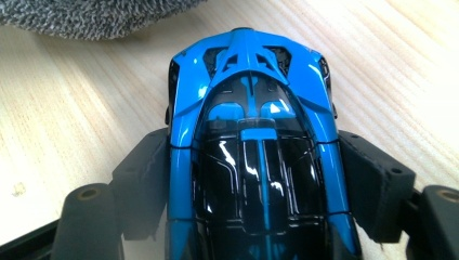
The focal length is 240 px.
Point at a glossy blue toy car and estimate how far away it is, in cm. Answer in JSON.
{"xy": [259, 207], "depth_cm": 7.0}
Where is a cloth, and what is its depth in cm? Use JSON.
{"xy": [74, 18], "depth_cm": 10.8}
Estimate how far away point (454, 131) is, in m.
0.11
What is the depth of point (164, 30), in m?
0.14
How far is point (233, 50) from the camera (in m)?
0.09
